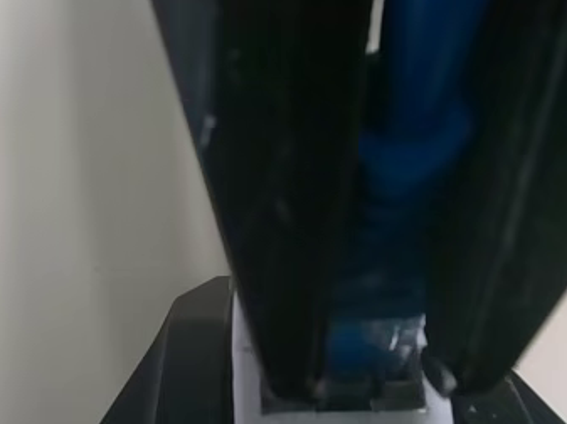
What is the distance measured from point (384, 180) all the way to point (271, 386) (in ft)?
0.068

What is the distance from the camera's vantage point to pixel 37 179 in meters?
0.110

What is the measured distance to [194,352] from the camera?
2.72 inches

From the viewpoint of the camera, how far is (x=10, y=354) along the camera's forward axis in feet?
0.311

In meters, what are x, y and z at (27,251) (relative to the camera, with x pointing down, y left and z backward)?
(0.006, 0.041, -0.103)

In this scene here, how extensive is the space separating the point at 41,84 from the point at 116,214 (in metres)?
0.032

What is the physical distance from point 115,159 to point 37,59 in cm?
2.8

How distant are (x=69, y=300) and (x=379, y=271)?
0.198 feet

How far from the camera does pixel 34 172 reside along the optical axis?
110 millimetres

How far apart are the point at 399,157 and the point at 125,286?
6.1 cm

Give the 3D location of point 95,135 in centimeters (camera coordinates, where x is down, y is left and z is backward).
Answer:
(-1.3, 3.3, -11.5)

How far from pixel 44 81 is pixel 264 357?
0.086m

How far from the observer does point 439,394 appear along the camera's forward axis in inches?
2.46

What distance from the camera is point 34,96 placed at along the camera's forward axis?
118 mm

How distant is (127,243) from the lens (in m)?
0.105

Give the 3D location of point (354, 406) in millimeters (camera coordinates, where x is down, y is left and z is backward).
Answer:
(18, -7, -62)

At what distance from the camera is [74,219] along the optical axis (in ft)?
0.349

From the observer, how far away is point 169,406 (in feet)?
0.206
